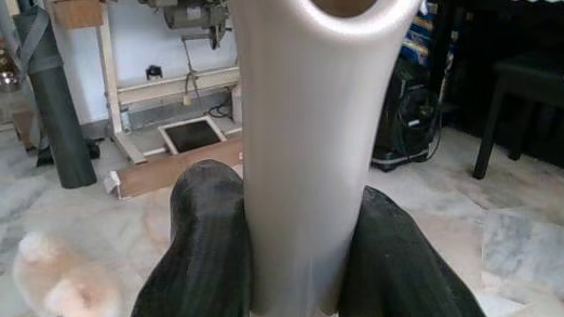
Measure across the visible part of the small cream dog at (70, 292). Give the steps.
Real span ~ 16.9 cm
Endpoints: (33, 310), (109, 275)
Span in pixels = sqrt((109 - 33)**2 + (310 - 275)**2) = 84 px
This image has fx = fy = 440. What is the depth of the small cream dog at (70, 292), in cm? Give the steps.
Depth = focal length * real span / span in pixels = 440 * 16.9 / 84 = 88.5 cm
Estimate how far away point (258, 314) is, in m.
0.089
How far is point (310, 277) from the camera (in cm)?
7.9
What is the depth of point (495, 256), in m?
1.289
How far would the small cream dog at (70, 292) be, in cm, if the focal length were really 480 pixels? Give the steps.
Depth = focal length * real span / span in pixels = 480 * 16.9 / 84 = 96.6 cm
